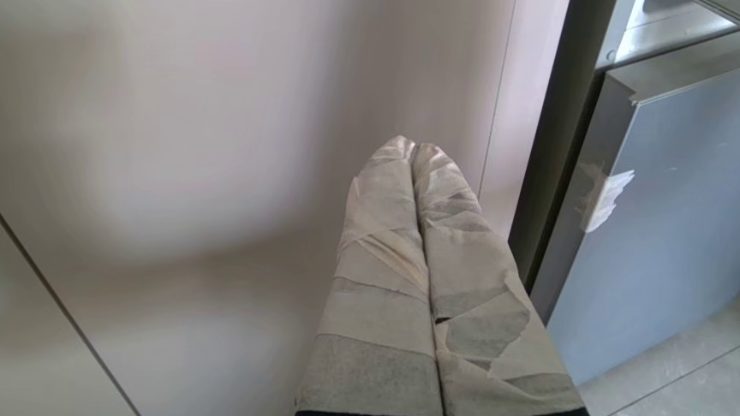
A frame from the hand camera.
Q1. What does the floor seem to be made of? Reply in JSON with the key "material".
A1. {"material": "tile"}

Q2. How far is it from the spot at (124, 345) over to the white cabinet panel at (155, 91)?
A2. Roughly 30.7 cm.

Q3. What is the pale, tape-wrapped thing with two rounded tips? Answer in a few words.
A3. The gripper's fingers

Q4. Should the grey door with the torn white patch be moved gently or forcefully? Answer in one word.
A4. Gently

